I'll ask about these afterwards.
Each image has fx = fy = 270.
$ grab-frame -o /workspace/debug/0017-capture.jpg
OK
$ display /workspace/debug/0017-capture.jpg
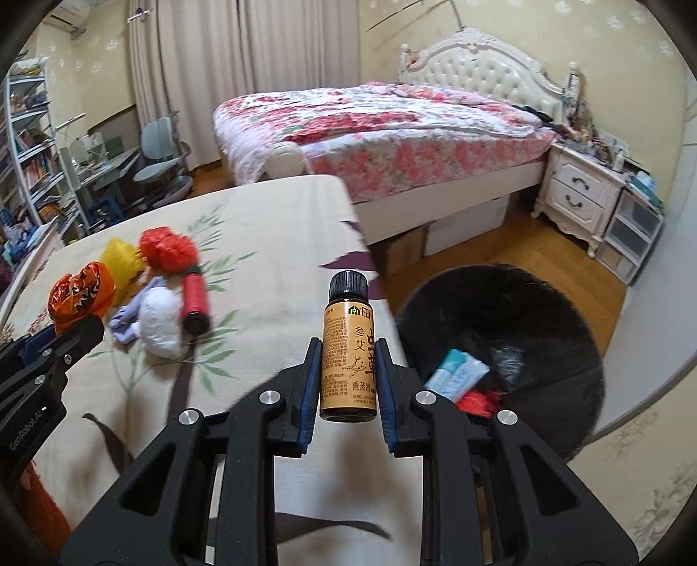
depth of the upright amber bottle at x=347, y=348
4.3 inches
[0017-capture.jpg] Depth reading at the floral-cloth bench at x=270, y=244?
10.9 inches
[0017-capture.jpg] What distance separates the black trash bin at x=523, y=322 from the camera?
13.5 inches
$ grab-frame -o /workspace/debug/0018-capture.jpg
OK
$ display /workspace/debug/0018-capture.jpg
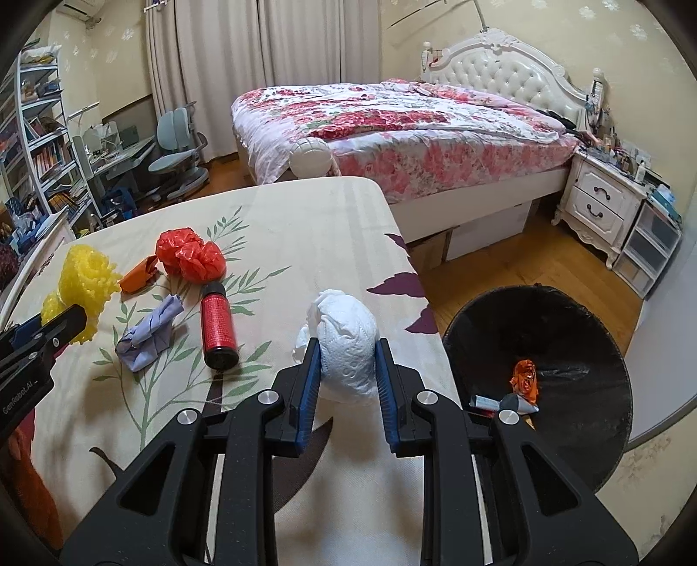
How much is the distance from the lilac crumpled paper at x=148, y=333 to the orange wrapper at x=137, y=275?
3.8 inches
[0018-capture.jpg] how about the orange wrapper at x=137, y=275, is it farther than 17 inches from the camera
Nope
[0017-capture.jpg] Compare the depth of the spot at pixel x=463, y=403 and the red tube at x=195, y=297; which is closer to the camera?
The red tube at x=195, y=297
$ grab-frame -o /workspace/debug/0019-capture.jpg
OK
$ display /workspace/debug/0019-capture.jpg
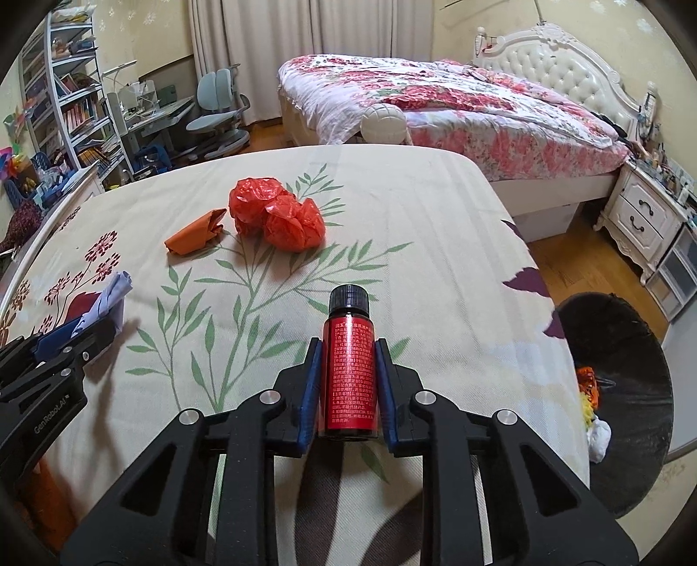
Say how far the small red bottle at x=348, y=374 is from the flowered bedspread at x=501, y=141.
30.8 inches
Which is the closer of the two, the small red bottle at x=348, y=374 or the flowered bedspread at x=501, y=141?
The small red bottle
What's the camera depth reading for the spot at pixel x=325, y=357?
4.4 inches
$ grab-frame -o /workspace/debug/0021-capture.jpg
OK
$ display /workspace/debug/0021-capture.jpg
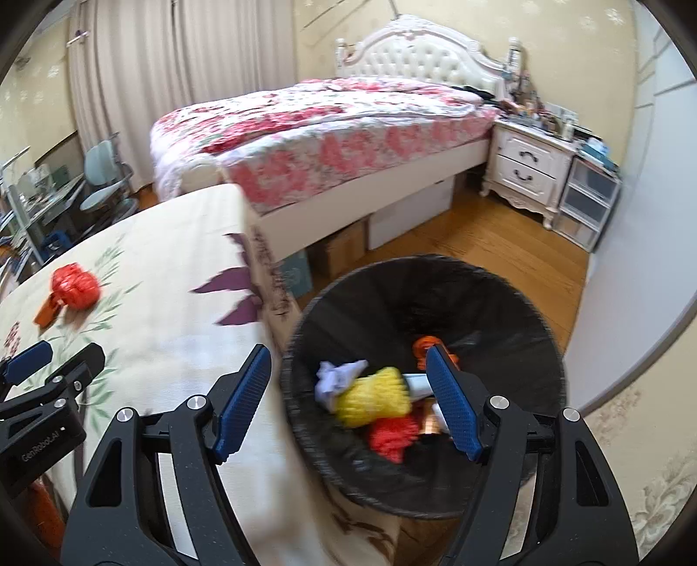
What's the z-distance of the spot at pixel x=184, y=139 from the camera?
25.7 inches
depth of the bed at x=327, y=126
27.7 inches
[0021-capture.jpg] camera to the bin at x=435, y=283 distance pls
13.1 inches
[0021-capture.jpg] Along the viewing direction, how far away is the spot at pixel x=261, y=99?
56.6 inches
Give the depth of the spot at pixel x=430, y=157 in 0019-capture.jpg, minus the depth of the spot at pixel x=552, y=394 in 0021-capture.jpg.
4.3 inches
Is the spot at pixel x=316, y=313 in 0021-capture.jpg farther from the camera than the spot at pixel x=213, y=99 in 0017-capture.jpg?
Nope
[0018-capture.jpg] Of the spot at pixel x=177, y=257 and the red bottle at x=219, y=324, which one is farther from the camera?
The spot at pixel x=177, y=257
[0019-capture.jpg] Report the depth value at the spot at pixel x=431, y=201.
9.1 inches
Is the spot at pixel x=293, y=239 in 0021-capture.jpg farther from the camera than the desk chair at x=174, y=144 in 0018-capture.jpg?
Nope
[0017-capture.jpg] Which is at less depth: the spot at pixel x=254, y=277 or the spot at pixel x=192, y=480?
The spot at pixel x=192, y=480
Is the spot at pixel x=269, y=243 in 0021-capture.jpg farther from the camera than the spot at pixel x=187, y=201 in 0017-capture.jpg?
Yep
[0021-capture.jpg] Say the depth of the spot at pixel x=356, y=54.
80.2 inches
